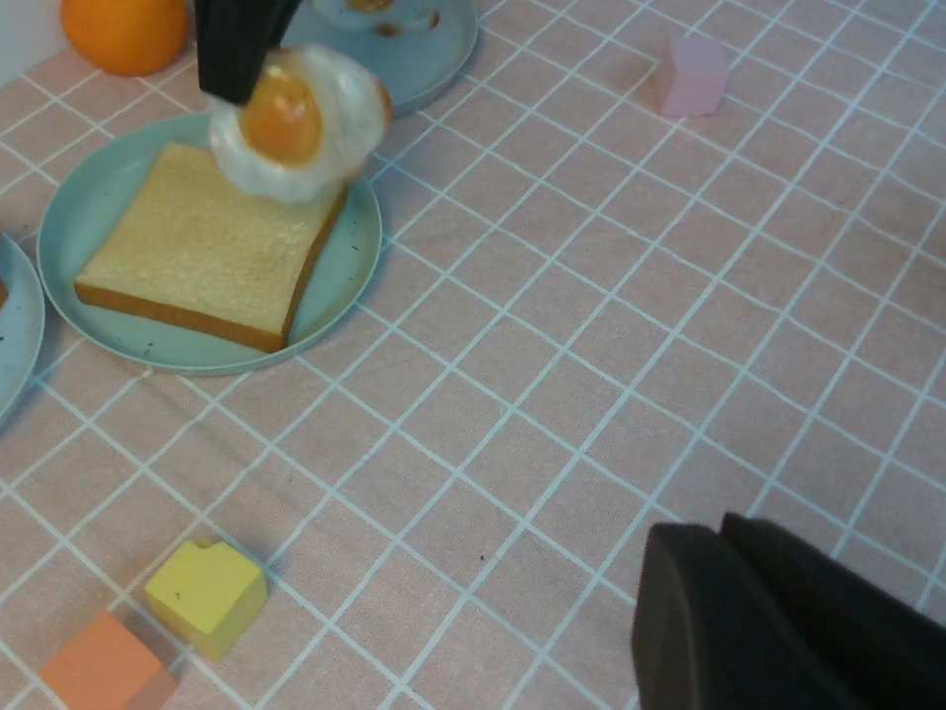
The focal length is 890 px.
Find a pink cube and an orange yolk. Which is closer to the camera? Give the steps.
Pink cube: pixel (694, 72), depth ≈ 54.9 cm
Orange yolk: pixel (282, 124), depth ≈ 41.0 cm
Depths: 41.0 < 54.9
Answer: orange yolk
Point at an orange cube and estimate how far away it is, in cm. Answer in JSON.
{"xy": [102, 674], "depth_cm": 34.8}
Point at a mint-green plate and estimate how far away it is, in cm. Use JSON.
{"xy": [94, 195], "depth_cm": 52.6}
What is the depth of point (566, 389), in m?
0.464
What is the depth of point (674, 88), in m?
0.558
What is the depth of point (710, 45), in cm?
56.2
